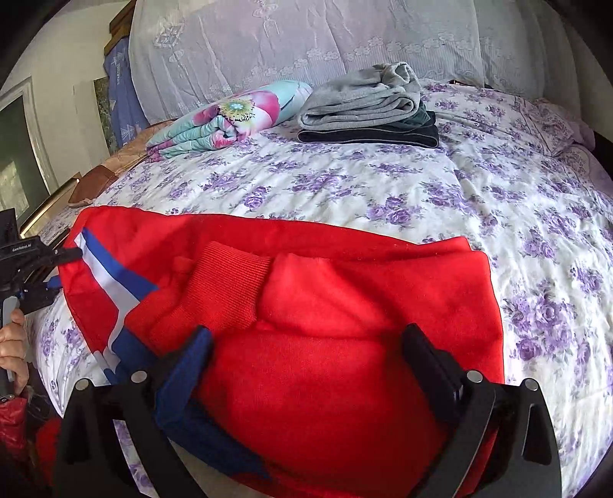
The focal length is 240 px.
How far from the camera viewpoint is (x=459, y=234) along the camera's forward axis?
167 millimetres

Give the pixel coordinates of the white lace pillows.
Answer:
(306, 34)

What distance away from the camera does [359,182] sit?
0.256 meters

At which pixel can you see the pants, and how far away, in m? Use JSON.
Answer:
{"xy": [345, 306], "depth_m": 0.116}

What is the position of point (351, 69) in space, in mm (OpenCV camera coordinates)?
(145, -638, 584)

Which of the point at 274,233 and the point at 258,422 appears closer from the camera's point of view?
the point at 258,422

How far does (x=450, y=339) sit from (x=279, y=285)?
3.67 inches

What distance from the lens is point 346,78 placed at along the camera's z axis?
15.46 inches

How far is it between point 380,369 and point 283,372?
0.044 m

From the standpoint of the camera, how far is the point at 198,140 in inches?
19.62

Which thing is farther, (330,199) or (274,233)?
(330,199)

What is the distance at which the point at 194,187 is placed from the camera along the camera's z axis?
32.3 cm

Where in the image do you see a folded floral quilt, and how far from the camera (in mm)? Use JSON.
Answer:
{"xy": [229, 114], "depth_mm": 430}

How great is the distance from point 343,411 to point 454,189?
0.830 feet

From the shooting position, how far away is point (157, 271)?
0.602ft

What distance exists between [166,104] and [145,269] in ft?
3.663

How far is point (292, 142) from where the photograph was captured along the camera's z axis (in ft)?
1.432

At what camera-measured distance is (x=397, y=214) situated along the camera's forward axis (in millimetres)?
198

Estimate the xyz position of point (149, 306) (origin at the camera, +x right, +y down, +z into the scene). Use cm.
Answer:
(-10.6, 3.0, 13.0)

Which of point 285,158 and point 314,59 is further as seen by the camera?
point 314,59
